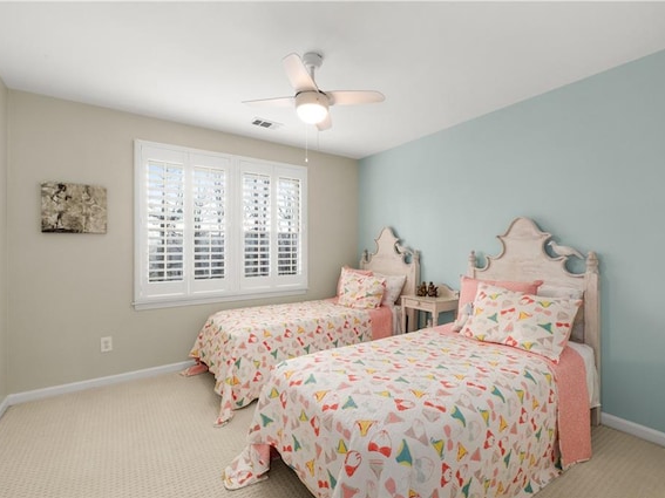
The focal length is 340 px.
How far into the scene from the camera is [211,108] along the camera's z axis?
317 centimetres

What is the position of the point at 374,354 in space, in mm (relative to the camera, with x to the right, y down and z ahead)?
(270, 666, 2164)

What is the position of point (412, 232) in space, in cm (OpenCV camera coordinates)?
(95, -19, 403)

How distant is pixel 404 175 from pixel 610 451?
309 centimetres

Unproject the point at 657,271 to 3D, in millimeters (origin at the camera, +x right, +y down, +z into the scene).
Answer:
(2127, 146, 2175)

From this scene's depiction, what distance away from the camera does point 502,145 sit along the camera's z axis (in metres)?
3.07

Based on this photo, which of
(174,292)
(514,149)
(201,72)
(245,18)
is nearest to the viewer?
(245,18)

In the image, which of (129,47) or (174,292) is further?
(174,292)

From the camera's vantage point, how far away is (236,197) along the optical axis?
3.87 meters

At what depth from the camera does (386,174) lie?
14.4ft

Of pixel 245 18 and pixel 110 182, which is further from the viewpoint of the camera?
pixel 110 182

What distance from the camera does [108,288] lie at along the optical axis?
324 cm

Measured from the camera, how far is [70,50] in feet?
7.49

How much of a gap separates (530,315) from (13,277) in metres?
3.94

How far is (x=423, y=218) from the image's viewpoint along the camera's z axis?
387 centimetres

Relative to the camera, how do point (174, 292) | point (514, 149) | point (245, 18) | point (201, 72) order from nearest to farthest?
point (245, 18)
point (201, 72)
point (514, 149)
point (174, 292)

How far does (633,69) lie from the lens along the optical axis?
2264 millimetres

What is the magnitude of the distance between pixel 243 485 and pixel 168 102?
297cm

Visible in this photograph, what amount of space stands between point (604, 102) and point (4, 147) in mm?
4516

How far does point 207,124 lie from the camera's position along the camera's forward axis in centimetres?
360

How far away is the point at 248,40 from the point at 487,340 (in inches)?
98.6

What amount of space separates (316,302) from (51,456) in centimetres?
253

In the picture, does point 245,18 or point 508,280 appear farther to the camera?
point 508,280
